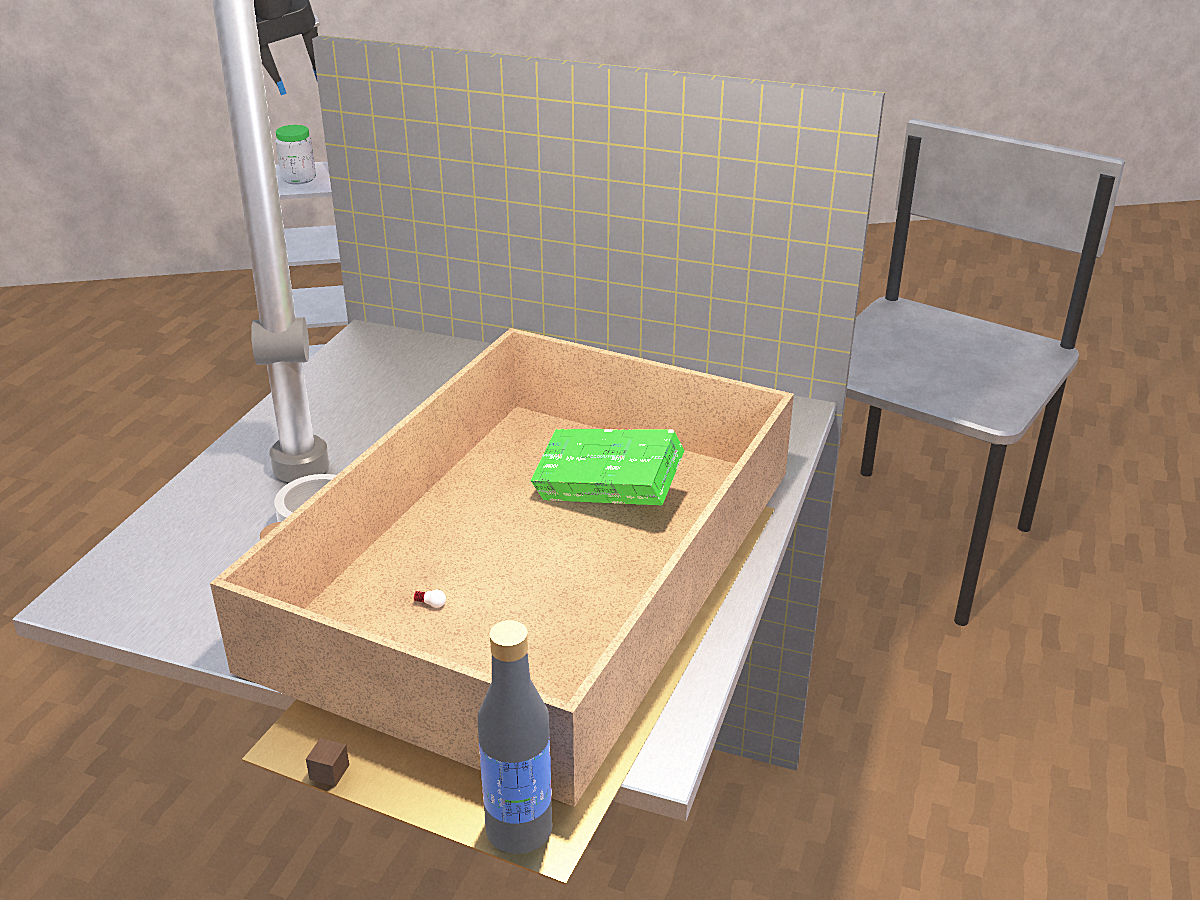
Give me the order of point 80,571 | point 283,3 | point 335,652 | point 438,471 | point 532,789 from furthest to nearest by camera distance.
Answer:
point 283,3
point 438,471
point 80,571
point 335,652
point 532,789

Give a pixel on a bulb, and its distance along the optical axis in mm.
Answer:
(431, 598), 1333 mm

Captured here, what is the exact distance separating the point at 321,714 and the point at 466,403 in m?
0.491

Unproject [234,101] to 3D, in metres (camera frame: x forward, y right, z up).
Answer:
(1.332, -0.399, 0.381)

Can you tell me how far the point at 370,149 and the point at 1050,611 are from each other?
1.631 meters

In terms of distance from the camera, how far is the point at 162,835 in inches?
79.21

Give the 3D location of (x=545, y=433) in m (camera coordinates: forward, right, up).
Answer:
(1.644, -0.073, 0.022)

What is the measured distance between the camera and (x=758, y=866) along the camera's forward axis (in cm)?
196.1

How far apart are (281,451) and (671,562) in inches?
23.25

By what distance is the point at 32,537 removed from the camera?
2.688 m

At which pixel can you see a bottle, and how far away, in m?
(514, 747), 1.000 m

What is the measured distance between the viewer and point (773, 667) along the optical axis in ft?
6.633

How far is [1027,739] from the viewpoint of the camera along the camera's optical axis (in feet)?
7.185

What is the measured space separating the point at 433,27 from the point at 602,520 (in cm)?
251.0

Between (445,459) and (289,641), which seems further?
(445,459)

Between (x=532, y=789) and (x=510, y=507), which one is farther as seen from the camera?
(x=510, y=507)

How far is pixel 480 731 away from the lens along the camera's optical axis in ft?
3.319

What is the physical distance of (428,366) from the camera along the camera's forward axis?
1.809 m

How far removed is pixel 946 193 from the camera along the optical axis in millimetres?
2465
